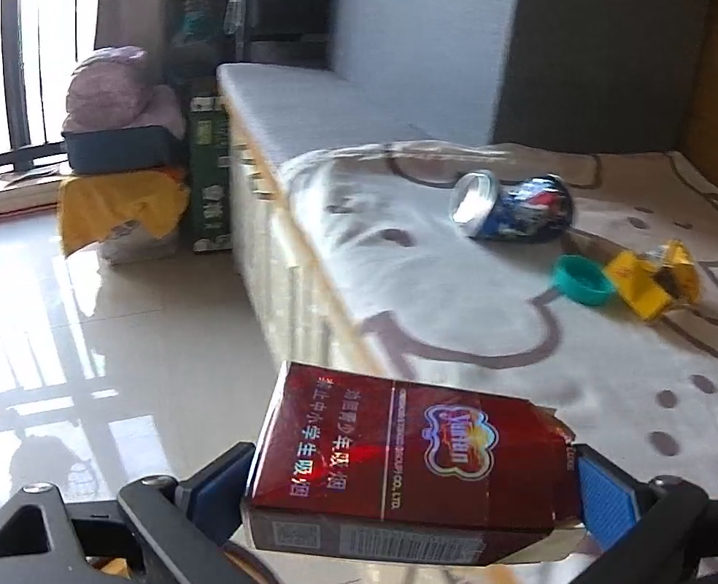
Question: Where along the depth axis is the red cigarette pack at column 408, row 479, counting from the camera?
(A) 0.013 m
(B) 0.056 m
(C) 0.027 m
(D) 0.115 m
Answer: (D) 0.115 m

Question: What depth does the camera see the surface at column 436, row 271 at?
(A) 0.405 m
(B) 0.586 m
(C) 0.280 m
Answer: (A) 0.405 m

Question: i need the depth for the bed at column 488, row 333
(A) 0.344 m
(B) 0.172 m
Answer: (A) 0.344 m

Question: I'm checking: the surface at column 331, row 469 further than 0.2 m from the camera?
(A) Yes
(B) No
Answer: (B) No

